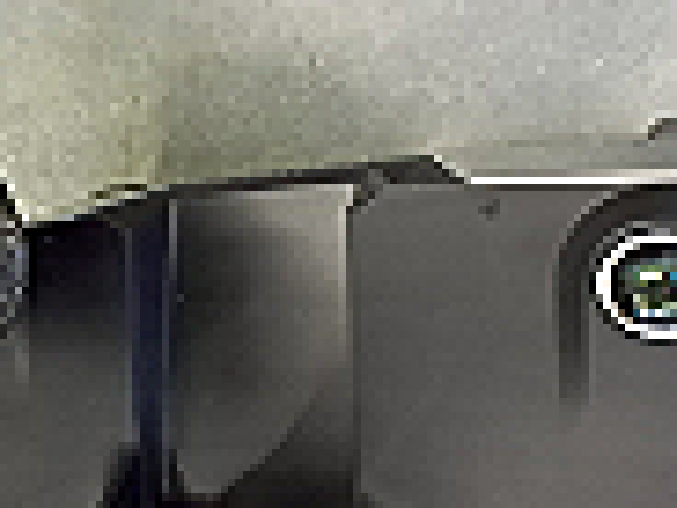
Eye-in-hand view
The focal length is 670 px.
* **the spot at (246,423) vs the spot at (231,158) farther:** the spot at (231,158)
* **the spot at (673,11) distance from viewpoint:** 55.8 centimeters
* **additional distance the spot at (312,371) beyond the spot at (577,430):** 12.0 centimeters
